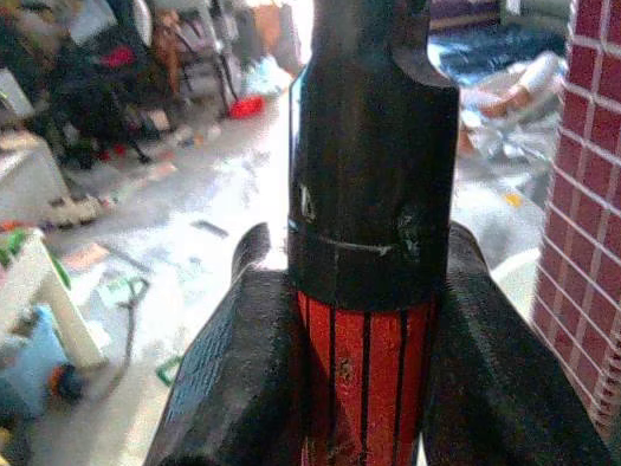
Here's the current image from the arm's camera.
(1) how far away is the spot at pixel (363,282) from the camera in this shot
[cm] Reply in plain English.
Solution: From where the picture was taken, the spot at pixel (363,282) is about 6.3 cm away.
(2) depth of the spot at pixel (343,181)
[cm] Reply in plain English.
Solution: Relative to the camera, the spot at pixel (343,181) sits at a depth of 6.0 cm.
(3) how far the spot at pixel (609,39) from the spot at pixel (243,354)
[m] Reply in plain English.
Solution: The distance from the spot at pixel (609,39) to the spot at pixel (243,354) is 0.507 m.
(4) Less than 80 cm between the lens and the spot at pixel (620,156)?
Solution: yes
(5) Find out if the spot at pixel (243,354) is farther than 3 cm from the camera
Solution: yes
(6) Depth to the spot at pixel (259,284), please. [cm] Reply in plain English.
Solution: The spot at pixel (259,284) sits 7.3 cm from the camera.
